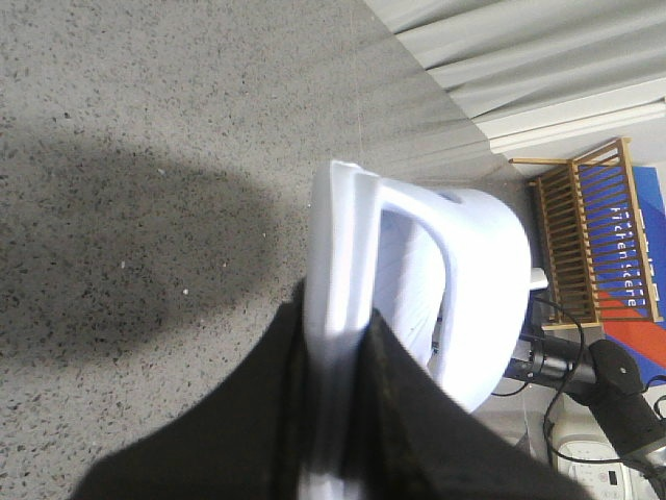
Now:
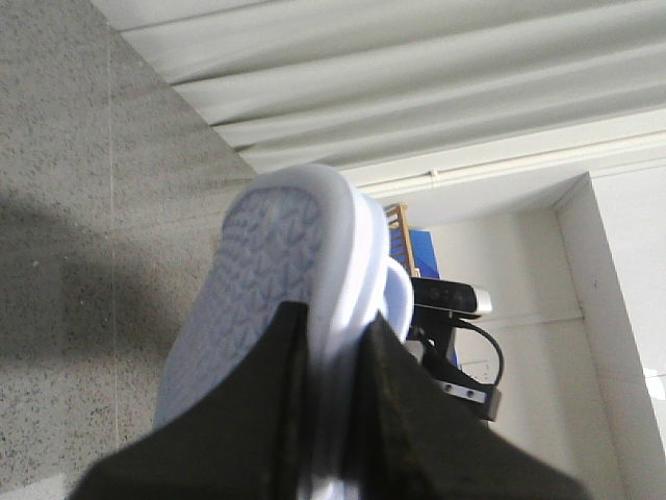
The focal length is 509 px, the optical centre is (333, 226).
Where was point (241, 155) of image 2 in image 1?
[452, 96]
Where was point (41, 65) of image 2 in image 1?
[309, 31]
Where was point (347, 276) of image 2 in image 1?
moved
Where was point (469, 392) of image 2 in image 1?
out of view
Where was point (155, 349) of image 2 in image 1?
hidden
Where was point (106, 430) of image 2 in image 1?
hidden
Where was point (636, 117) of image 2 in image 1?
out of view
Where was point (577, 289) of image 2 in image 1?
out of view
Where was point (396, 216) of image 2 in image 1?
[617, 150]
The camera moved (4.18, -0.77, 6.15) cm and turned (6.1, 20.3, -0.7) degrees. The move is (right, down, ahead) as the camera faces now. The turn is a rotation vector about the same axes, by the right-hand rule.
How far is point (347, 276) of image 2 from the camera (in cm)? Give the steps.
In image 1: it moved, so can't triangulate
Estimated depth ≈ 10.4 cm
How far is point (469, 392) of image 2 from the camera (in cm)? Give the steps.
In image 1: out of view, so can't triangulate
Estimated depth ≈ 34.0 cm
